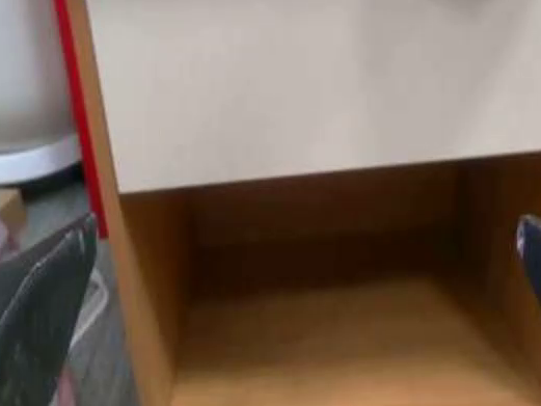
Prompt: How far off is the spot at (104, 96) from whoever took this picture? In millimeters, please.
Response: 343 mm

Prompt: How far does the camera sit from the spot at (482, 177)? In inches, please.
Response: 24.1 in

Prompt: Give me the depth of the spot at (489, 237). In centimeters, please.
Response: 60.0 cm

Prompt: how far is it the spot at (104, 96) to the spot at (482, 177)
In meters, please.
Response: 0.453 m

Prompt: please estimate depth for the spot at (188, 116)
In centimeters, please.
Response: 35.1 cm

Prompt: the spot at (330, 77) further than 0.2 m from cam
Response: yes

